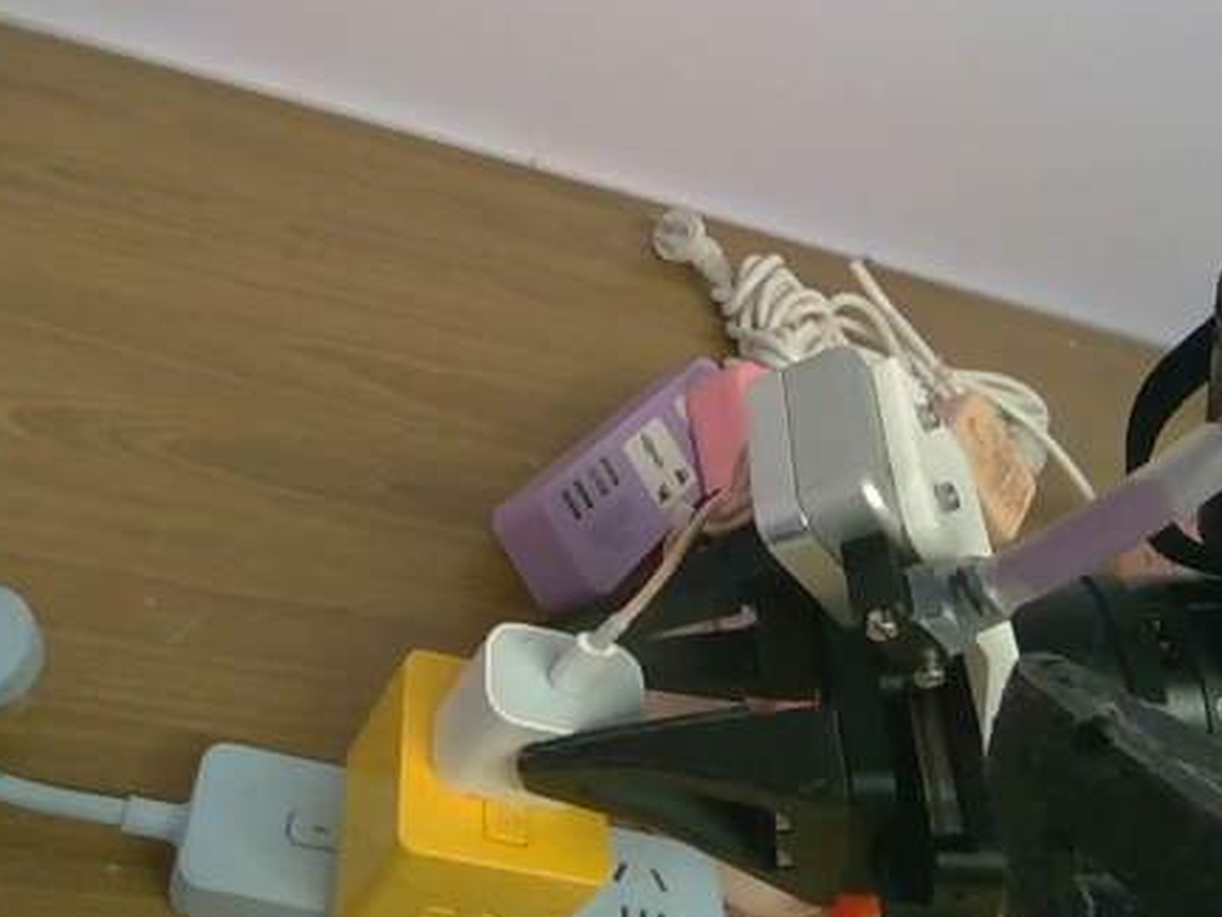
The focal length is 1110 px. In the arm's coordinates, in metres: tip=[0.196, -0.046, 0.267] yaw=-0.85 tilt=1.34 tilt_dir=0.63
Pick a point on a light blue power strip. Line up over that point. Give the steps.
Light blue power strip: at (255, 850)
Spot straight below the gripper: below the picture
Gap right in the picture ≈ 0.028 m
Gap up in the picture ≈ 0.097 m
Picture right, in the arm's axes = (cos(yaw), sin(yaw)) = (cos(-0.85), sin(-0.85)) = (0.660, -0.751)
Picture up, in the arm's axes = (-sin(yaw), cos(yaw)) = (0.751, 0.660)
Move = gap right * picture right + gap up * picture up = 0.028 * (0.660, -0.751) + 0.097 * (0.751, 0.660) = (0.091, 0.043) m
New position = tip + move = (0.196, -0.046) + (0.091, 0.043) = (0.287, -0.003) m
Distance to move = sqrt(0.091^2 + 0.043^2) = 0.101 m
Lined up before moving (within 0.02 m)? 0.101 >= 0.02, so no
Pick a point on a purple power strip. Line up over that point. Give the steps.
Purple power strip: at (594, 512)
Spot straight below the gripper: below the picture
Gap right in the picture ≈ 0.143 m
Gap up in the picture ≈ 0.246 m
Picture right, in the arm's axes = (cos(yaw), sin(yaw)) = (cos(-0.85), sin(-0.85)) = (0.660, -0.751)
Picture up, in the arm's axes = (-sin(yaw), cos(yaw)) = (0.751, 0.660)
Move = gap right * picture right + gap up * picture up = 0.143 * (0.660, -0.751) + 0.246 * (0.751, 0.660) = (0.279, 0.055) m
New position = tip + move = (0.196, -0.046) + (0.279, 0.055) = (0.475, 0.009) m
Distance to move = sqrt(0.279^2 + 0.055^2) = 0.284 m
Lined up before moving (within 0.02 m)? 0.284 >= 0.02, so no
